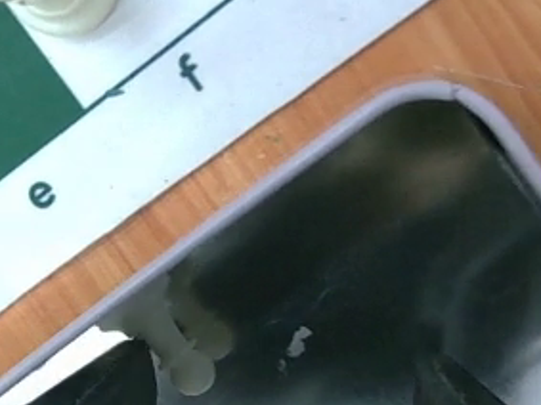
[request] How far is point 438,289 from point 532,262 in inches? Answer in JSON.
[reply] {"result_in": 0.7}
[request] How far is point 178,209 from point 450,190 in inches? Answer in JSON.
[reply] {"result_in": 2.0}
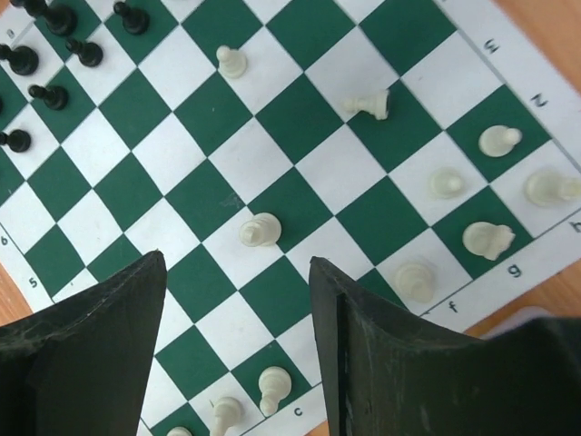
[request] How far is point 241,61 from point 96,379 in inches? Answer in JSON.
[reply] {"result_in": 7.6}
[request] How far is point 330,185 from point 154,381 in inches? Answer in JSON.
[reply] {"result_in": 6.8}
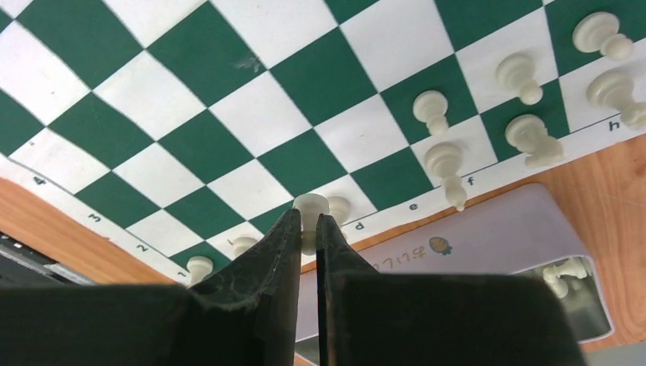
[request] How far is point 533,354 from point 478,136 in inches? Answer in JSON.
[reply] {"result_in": 6.9}
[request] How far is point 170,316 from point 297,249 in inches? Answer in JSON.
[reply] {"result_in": 2.8}
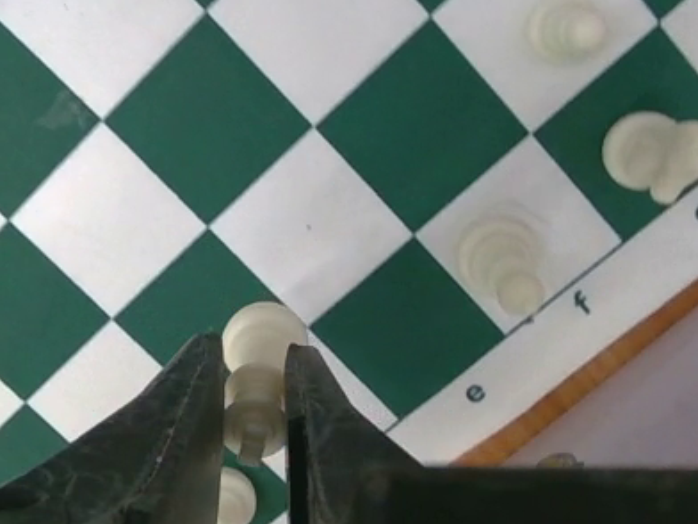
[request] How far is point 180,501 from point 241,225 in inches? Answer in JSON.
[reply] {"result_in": 4.5}
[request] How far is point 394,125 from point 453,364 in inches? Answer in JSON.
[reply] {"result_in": 2.6}
